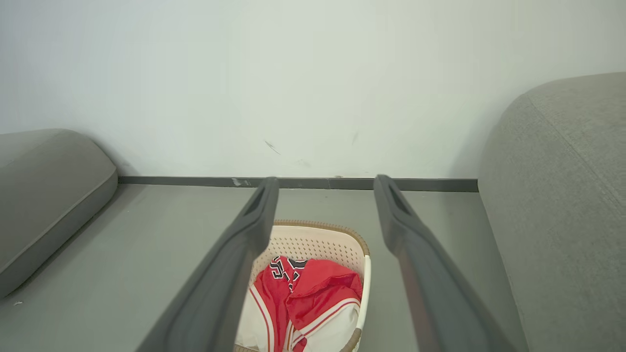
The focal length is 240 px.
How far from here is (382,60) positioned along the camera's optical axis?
47.2cm

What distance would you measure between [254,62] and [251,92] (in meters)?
0.078

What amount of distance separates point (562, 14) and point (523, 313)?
0.448m

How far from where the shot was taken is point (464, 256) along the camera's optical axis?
1.677 ft

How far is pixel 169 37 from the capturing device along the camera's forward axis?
1.835ft

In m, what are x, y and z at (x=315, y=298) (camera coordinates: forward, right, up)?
(0.473, 0.002, -0.243)

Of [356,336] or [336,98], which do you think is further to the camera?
[336,98]

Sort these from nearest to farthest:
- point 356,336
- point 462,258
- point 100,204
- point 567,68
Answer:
point 356,336 < point 567,68 < point 462,258 < point 100,204

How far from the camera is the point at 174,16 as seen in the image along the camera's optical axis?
0.521 meters

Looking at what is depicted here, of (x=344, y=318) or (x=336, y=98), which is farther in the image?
(x=336, y=98)

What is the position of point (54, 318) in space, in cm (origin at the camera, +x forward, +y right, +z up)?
(59.9, -70.3, -38.6)

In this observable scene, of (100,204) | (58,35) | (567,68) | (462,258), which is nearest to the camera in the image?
(567,68)

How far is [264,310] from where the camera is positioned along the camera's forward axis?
0.481 meters

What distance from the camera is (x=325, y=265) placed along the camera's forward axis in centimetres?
50.3

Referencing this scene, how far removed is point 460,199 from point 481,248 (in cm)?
14.4

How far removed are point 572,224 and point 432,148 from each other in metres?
0.356

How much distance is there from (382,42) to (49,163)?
3.504ft

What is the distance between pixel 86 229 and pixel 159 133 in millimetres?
478

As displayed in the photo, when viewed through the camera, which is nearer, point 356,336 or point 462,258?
point 356,336

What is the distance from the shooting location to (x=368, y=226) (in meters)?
0.627

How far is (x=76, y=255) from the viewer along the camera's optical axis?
2.522ft

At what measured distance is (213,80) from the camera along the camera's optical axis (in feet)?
1.998

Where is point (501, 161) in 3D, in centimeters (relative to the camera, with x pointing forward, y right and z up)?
(39.9, 31.3, 2.3)
